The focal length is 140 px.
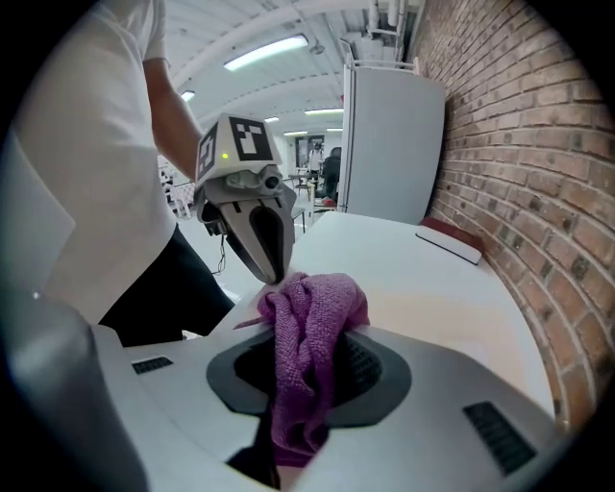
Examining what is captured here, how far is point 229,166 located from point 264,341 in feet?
0.47

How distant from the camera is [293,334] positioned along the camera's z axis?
0.241 ft

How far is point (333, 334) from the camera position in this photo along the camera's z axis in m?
0.07

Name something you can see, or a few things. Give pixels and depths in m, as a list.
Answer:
- purple cloth (310, 332): 0.073 m

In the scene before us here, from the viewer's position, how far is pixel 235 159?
0.389 ft

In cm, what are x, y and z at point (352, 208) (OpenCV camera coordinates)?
(27.2, -25.7, 89.7)

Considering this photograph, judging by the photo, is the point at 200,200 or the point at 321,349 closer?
the point at 321,349

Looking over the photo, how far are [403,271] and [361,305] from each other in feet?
0.78

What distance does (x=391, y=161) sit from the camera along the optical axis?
0.68 metres

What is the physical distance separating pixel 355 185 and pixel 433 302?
0.78 m

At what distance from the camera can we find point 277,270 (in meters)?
0.17

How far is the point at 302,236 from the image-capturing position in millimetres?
408

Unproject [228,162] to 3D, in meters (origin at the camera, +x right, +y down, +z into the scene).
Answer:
(-0.076, -0.079, 0.113)

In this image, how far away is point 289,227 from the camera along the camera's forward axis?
0.20 metres

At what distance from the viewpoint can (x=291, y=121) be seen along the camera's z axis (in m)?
3.83

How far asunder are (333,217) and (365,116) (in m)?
0.64

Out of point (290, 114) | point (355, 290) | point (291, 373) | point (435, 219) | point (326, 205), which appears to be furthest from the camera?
point (290, 114)

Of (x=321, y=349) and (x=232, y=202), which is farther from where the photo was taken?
(x=232, y=202)
